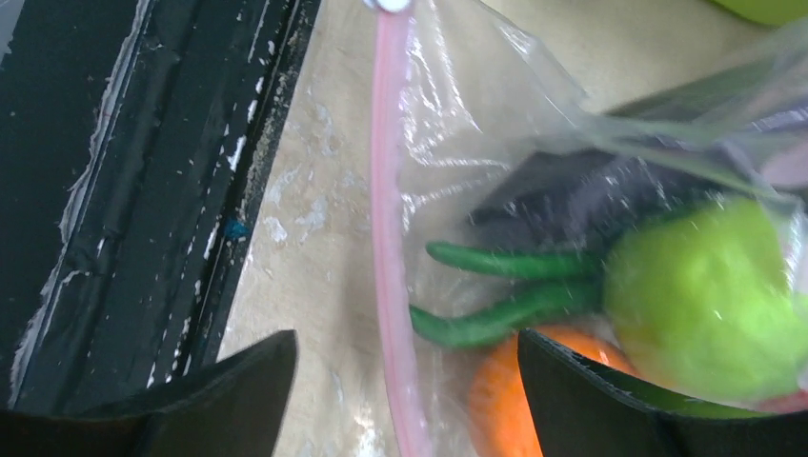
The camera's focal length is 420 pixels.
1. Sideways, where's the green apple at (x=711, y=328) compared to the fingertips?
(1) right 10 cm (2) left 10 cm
(1) right 10 cm
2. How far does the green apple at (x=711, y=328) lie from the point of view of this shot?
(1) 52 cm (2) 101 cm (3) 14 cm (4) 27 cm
(3) 14 cm
